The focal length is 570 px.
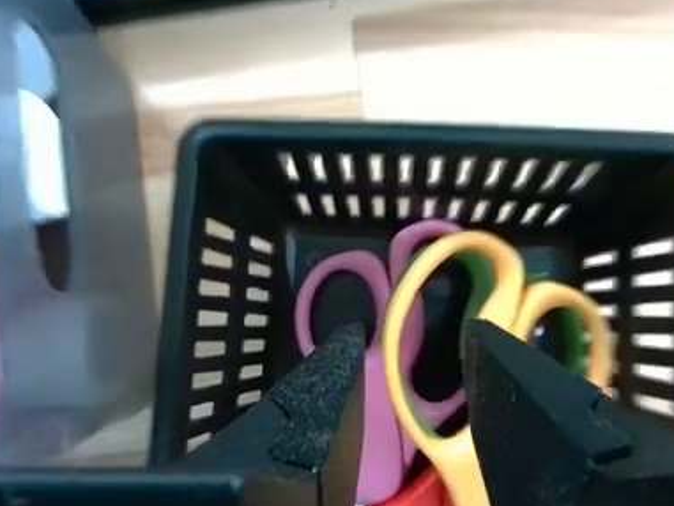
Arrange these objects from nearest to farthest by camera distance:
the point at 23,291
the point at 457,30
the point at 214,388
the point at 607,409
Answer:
the point at 607,409, the point at 23,291, the point at 214,388, the point at 457,30

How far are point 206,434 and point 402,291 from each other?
53mm

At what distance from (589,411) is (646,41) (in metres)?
0.143

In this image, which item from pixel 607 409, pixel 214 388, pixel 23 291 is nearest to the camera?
pixel 607 409

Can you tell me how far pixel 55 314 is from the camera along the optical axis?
117 millimetres

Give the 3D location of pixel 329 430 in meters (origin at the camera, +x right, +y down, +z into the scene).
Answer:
(-0.001, 0.020, 0.066)

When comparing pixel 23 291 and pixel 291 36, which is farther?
pixel 291 36

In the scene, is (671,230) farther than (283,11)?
No

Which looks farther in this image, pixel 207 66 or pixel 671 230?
pixel 207 66

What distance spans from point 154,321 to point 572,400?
132 mm

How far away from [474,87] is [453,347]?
0.078 m

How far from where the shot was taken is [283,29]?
181 millimetres

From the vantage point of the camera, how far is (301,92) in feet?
0.585

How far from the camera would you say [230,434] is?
6.6 cm

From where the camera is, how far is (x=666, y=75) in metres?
0.165

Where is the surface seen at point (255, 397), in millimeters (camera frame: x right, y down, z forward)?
(-21, 38, 154)

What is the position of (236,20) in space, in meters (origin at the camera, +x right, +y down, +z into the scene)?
(-0.032, -0.074, 0.183)

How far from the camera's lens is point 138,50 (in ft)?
0.611

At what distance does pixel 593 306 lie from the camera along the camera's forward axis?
0.135 metres

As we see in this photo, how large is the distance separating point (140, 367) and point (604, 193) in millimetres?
128

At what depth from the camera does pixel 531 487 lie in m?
0.074

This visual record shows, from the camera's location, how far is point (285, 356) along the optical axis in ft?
0.545

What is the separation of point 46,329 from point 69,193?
32 millimetres
